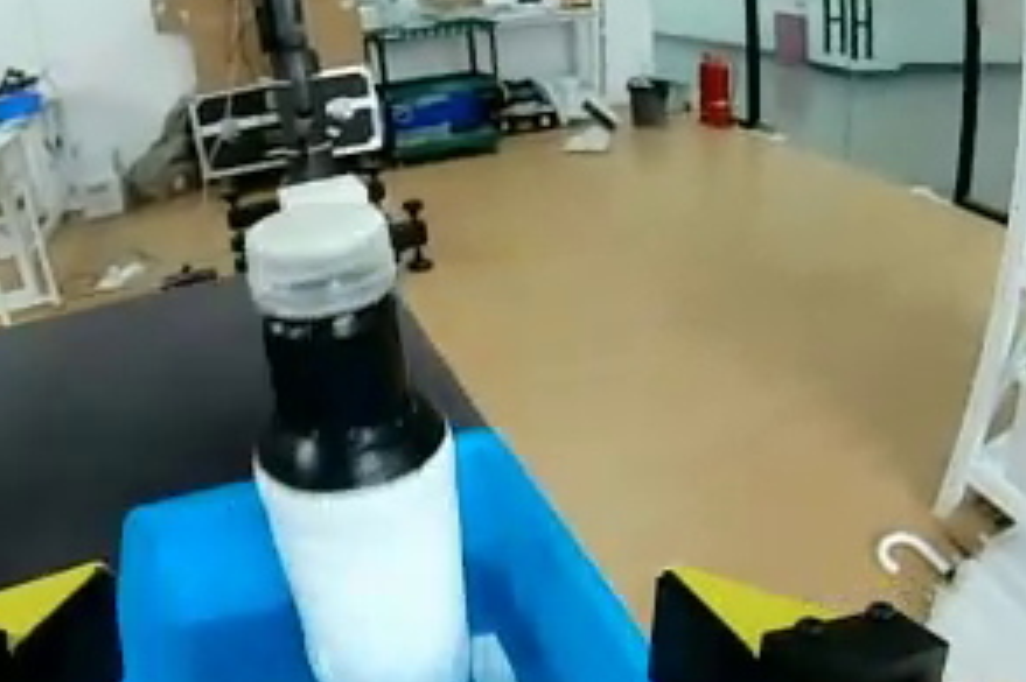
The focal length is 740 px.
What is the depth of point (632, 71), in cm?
476.8
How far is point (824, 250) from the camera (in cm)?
243.5
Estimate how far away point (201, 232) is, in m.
3.34
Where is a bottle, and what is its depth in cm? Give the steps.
Position in the image: (355, 456)
Edges: (256, 481), (450, 433)
Span in the image = sqrt((450 - 256)**2 + (481 - 433)**2) = 200 px
Actual span ~ 6.0 cm
Distance from the camera = focal length * actual span / span in the image = 740 * 6.0 / 200 = 22.2 cm
